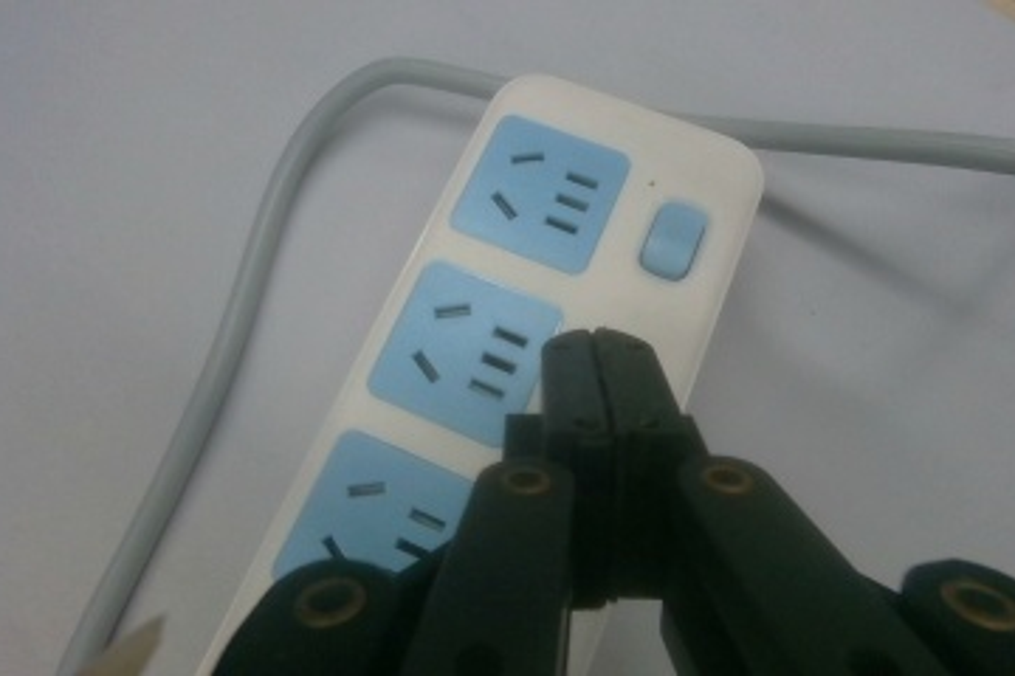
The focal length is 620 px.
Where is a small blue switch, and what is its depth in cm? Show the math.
Pixel: (680, 221)
Edges: (649, 231), (696, 249)
Apparent span = sqrt((696 - 649)**2 + (249 - 231)**2) = 50 px
Physical span ~ 1.2 cm
Depth = focal length * physical span / apparent span = 620 * 1.2 / 50 = 14.9 cm
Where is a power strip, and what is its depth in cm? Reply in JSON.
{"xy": [585, 232], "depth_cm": 14.3}
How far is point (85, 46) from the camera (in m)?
0.197
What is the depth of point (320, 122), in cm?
18.2
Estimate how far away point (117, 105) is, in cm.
19.1
